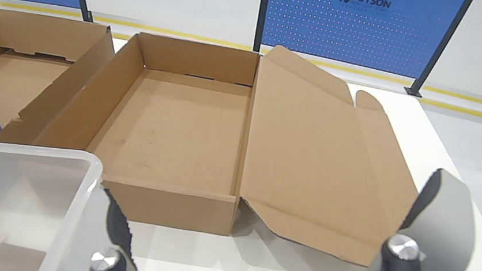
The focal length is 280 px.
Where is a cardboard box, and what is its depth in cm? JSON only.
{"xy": [191, 128], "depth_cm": 41.5}
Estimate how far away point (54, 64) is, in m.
0.466
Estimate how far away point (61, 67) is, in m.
0.463
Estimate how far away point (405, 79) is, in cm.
241.4
